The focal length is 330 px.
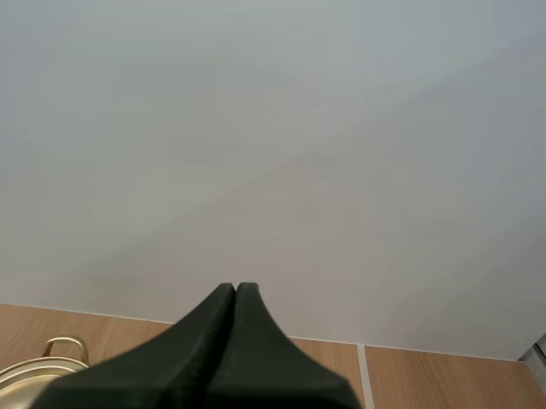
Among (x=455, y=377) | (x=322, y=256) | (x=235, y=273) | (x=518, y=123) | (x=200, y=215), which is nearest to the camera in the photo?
(x=518, y=123)

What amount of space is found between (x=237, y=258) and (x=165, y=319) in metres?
0.204

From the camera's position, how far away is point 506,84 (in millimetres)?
276

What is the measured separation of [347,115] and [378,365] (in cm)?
40.0

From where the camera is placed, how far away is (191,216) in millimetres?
396

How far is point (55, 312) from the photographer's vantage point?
0.543m

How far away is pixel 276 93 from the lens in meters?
0.295

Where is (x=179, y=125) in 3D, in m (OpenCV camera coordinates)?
(-0.093, -0.080, 0.322)

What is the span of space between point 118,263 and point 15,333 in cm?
21.9

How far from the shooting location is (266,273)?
447 mm

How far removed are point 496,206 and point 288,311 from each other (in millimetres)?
305

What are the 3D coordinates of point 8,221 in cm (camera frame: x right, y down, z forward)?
(-34.9, 1.8, 42.9)

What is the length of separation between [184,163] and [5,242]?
313 millimetres

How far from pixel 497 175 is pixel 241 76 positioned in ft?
0.885

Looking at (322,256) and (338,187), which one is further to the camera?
(322,256)

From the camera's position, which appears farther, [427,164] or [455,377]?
[455,377]

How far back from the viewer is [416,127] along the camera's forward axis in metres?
0.305

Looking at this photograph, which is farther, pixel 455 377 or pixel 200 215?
pixel 455 377

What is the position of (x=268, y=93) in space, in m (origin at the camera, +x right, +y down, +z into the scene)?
(-0.006, -0.103, 0.295)

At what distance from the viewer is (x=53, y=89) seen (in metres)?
0.310

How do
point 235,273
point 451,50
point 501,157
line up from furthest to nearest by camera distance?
point 235,273, point 501,157, point 451,50

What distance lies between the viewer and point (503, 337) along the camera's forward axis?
0.497m

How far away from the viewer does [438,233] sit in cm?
38.1
